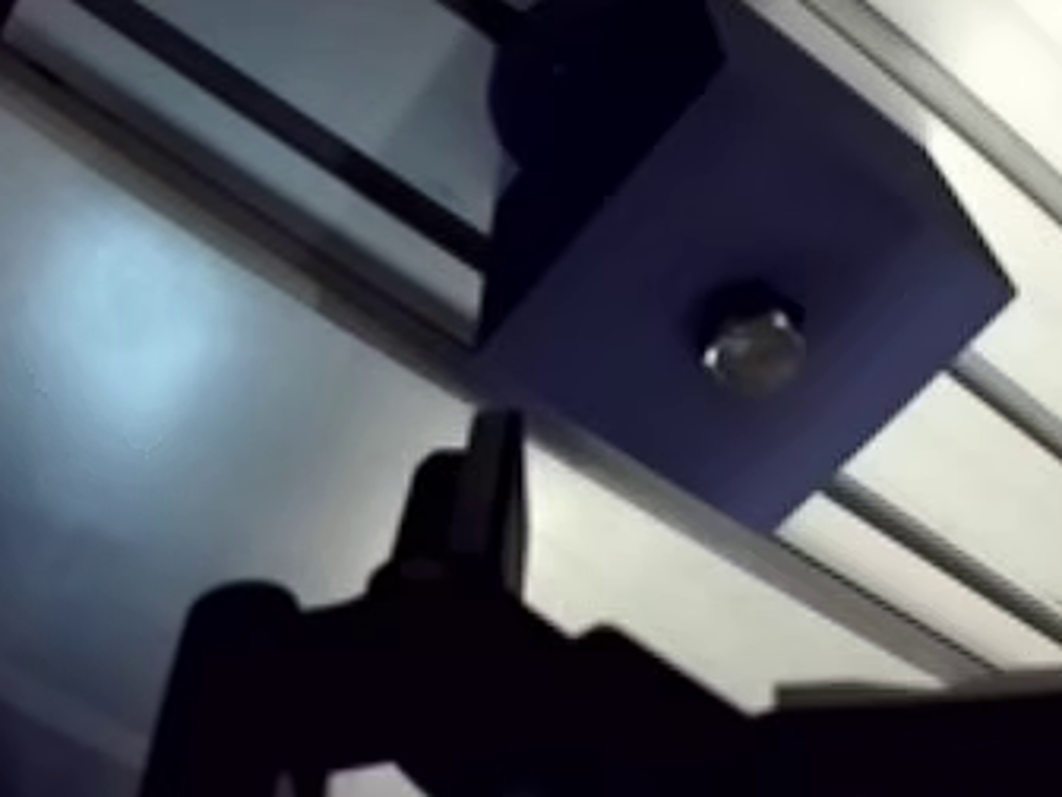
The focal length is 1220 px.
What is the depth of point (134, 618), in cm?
33.8
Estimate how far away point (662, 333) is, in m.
0.226
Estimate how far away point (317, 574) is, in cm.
33.0
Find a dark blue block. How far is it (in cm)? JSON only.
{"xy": [725, 194], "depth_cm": 21.3}
